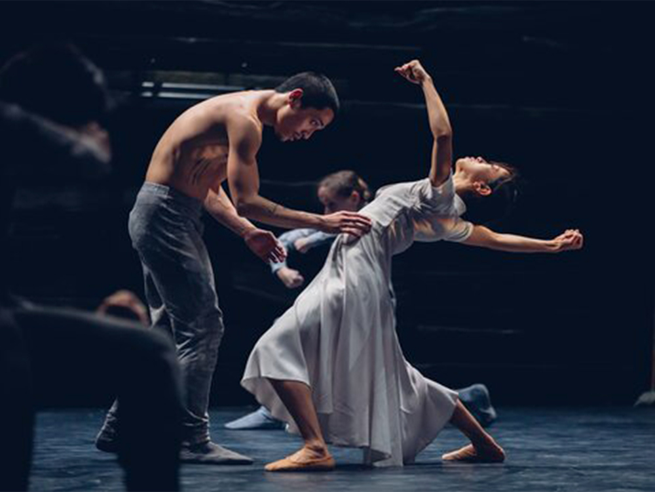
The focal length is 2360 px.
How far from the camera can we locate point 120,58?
13.1 meters

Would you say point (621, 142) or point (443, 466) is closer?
point (443, 466)

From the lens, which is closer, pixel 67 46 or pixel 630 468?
pixel 67 46

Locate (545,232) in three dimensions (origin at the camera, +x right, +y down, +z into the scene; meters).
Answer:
(1.29, -0.08, 13.99)

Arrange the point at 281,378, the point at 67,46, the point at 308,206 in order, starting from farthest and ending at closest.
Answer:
1. the point at 308,206
2. the point at 281,378
3. the point at 67,46

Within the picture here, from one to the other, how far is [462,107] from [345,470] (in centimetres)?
597

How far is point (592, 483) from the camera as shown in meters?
7.57

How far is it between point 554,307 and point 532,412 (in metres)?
1.45

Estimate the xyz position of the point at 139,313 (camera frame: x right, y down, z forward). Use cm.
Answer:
(-37, 13, 469)

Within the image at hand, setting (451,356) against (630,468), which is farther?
(451,356)

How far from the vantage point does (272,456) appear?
8.91m

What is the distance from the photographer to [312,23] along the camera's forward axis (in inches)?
531

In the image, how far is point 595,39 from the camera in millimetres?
13976

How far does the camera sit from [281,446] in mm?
9602

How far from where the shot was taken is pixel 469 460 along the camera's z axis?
8479 mm

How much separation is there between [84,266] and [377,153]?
6.13 feet

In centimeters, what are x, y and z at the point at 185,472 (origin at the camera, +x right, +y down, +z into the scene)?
(-46, 74, 772)

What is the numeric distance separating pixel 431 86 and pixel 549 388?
6.36 m

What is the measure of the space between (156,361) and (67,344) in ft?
0.52

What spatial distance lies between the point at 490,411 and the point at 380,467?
2953 millimetres

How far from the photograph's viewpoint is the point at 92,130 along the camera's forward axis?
4084mm

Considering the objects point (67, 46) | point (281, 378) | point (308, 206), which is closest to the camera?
point (67, 46)

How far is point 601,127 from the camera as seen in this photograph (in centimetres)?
1406
